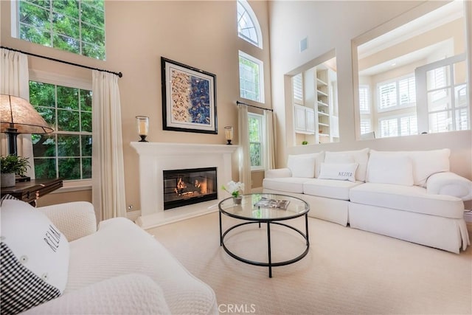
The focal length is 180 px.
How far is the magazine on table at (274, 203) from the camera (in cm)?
194.3
